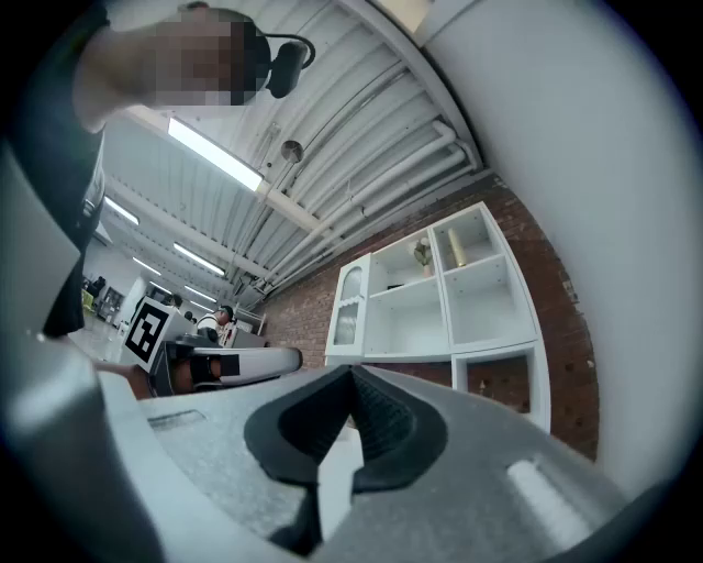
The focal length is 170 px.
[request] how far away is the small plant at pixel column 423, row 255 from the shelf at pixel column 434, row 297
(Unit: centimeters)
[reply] 23.2 cm
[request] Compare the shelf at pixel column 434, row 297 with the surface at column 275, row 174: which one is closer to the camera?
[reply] The shelf at pixel column 434, row 297
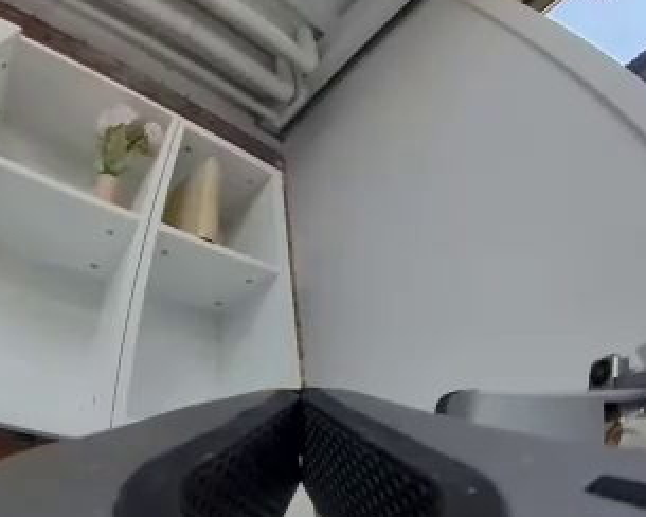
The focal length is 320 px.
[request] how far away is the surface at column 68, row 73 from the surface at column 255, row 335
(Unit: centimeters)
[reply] 69.8 cm
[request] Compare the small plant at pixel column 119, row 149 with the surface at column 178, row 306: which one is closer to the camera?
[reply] The small plant at pixel column 119, row 149
